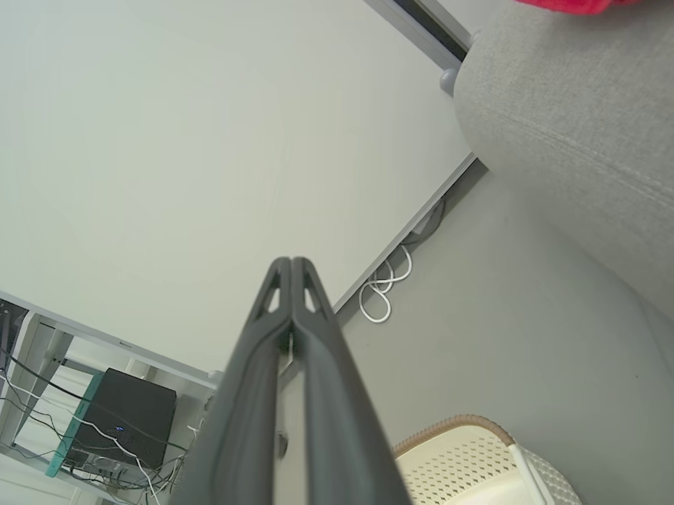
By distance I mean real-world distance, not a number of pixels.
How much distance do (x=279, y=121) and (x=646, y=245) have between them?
595 mm

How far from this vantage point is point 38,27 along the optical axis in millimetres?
506

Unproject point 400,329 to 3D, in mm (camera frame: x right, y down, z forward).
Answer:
(141, 177, 813)

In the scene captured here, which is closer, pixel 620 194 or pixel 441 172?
pixel 620 194

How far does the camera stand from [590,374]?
488 mm

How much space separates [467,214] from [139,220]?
0.737 m

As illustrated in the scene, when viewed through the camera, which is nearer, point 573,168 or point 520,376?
point 573,168

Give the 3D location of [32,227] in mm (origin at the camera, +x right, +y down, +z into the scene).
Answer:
(-679, -56, 676)

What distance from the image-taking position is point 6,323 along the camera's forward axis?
90.4 cm

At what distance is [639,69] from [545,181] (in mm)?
101

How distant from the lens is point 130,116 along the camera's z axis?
23.92 inches

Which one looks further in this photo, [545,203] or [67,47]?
[67,47]

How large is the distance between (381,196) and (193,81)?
1.479ft

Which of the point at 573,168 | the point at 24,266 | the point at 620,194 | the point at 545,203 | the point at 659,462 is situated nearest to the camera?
the point at 620,194

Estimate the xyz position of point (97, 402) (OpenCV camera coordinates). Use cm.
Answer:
(-132.7, 84.3, 173.8)

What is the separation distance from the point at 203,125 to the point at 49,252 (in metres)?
0.482

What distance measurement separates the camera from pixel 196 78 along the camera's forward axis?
599mm

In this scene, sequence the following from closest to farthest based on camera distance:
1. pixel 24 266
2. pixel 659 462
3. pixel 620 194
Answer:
pixel 620 194 → pixel 659 462 → pixel 24 266

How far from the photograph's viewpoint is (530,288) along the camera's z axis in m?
0.614

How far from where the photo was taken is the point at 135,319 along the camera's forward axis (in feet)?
2.783

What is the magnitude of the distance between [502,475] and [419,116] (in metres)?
0.620

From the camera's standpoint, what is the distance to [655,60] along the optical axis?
0.207 meters

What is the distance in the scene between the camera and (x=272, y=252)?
810 mm
